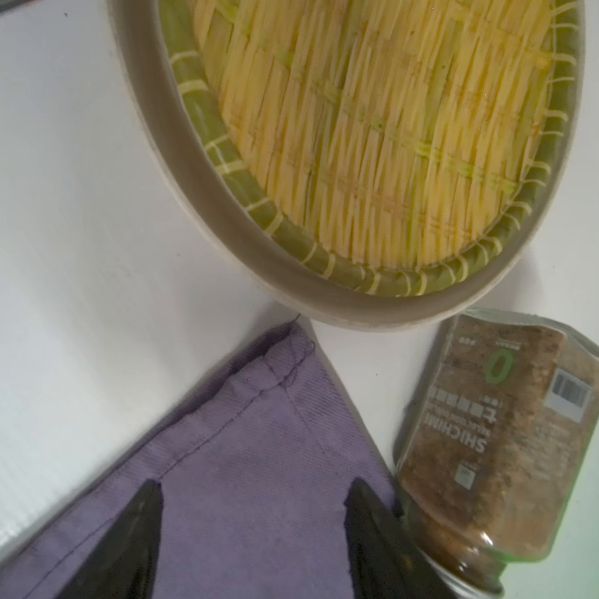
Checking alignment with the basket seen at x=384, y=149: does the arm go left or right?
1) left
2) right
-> 2) right
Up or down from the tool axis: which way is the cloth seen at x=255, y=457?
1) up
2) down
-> 2) down
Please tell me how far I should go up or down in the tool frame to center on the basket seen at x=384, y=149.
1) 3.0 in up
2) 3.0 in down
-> 1) 3.0 in up
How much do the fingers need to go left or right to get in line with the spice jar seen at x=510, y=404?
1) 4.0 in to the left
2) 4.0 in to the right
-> 2) 4.0 in to the right
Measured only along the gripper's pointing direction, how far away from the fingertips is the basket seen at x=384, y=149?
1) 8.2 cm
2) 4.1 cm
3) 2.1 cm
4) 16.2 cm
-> 1) 8.2 cm
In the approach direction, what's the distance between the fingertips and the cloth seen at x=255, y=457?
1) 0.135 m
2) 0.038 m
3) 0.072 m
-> 2) 0.038 m
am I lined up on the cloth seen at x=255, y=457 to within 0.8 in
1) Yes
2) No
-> 2) No
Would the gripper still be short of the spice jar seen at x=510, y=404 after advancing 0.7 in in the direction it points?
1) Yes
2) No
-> 1) Yes
